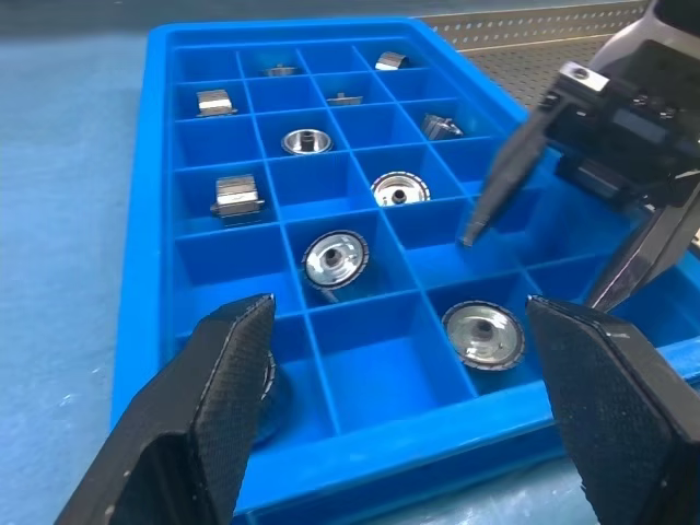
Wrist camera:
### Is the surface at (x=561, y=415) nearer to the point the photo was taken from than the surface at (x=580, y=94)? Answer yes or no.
Yes.

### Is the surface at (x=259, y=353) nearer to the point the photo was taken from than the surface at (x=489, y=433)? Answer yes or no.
Yes.

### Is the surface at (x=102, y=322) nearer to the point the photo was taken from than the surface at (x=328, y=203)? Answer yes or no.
Yes.

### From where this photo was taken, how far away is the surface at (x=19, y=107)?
14.2 in.

